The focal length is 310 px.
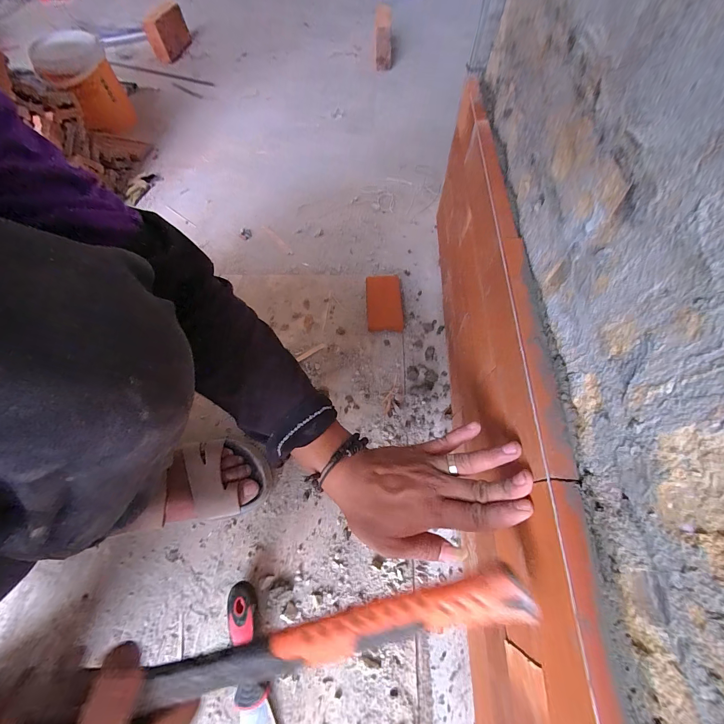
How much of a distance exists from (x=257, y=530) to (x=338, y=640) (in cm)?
25.6

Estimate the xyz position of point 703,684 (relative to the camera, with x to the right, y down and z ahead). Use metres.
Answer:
(0.144, 0.136, 0.132)

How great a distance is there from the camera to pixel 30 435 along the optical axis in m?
0.10

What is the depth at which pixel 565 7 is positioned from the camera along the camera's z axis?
0.28 meters

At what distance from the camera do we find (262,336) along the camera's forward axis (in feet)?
0.99

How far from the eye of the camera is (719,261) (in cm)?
13.7

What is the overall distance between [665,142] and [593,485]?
201 mm

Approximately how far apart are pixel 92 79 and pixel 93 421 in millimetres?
1165

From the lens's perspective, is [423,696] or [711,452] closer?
[711,452]

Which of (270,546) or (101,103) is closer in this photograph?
(270,546)

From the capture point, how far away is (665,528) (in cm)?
15.3

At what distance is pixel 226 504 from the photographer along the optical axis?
39.8 cm

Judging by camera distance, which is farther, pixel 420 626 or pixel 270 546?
pixel 270 546

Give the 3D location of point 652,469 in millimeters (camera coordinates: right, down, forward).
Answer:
(151, 56, 162)

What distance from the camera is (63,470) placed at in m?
0.12

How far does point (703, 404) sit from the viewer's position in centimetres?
13.9

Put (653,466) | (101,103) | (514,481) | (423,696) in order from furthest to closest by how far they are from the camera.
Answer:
(101,103) > (423,696) > (514,481) > (653,466)

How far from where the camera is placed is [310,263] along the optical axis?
63.4 centimetres

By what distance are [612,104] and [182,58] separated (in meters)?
1.42

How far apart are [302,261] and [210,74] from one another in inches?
36.43

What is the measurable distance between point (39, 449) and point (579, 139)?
367mm

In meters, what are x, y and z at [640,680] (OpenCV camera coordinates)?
(0.144, 0.165, 0.162)

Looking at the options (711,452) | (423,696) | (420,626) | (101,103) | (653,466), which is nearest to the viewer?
(711,452)
